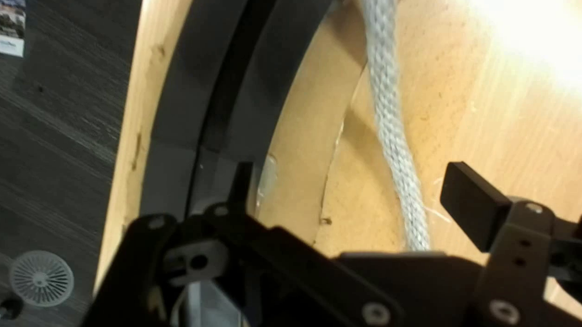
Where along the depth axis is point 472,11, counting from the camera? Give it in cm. 27.0 cm
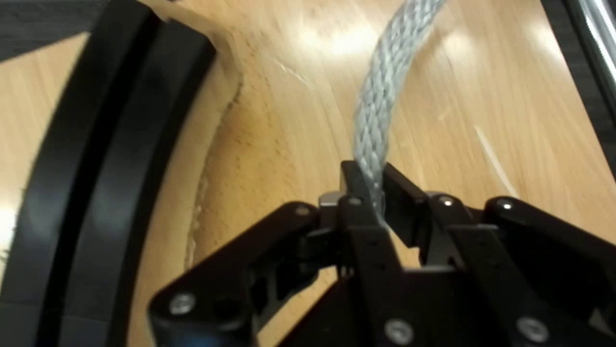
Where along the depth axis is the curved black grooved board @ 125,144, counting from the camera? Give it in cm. 19.8 cm
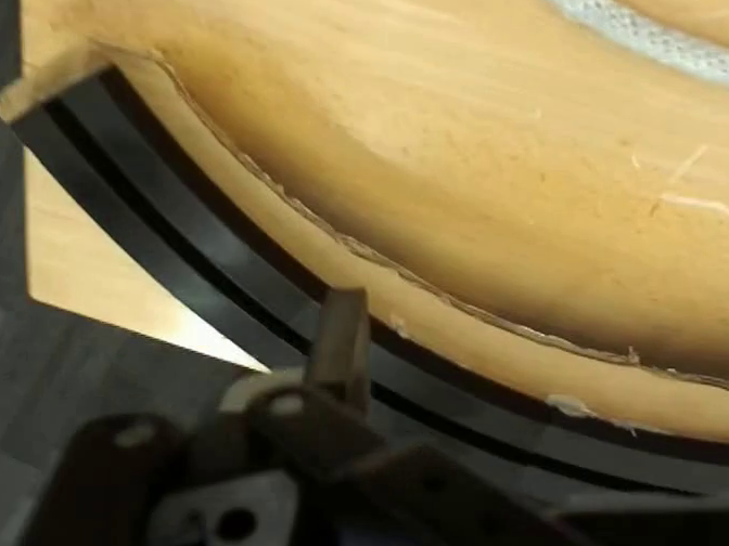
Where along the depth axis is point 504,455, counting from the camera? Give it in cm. 54.3 cm
